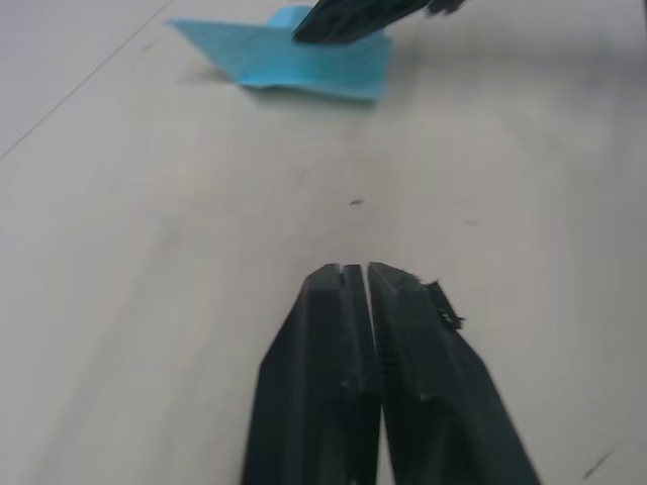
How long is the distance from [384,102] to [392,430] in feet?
0.824

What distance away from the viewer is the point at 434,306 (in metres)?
0.073

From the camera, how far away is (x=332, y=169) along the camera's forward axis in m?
0.246

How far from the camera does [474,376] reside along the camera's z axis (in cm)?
6.1

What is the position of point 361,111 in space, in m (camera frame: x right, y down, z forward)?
(0.026, -0.090, 0.274)

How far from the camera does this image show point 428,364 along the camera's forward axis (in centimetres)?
6.2

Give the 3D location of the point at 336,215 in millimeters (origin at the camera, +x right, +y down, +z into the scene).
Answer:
(7, -15, 225)

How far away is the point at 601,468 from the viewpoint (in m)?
0.147

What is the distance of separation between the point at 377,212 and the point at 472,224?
0.169 ft

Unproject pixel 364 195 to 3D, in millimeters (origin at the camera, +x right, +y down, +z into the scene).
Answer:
(23, -27, 231)

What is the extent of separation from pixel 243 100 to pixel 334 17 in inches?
4.00

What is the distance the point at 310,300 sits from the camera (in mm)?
75

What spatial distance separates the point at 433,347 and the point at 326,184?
0.184 m

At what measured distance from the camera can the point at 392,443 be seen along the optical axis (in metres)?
0.065

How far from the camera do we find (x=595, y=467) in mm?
148

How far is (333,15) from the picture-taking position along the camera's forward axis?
21.8cm
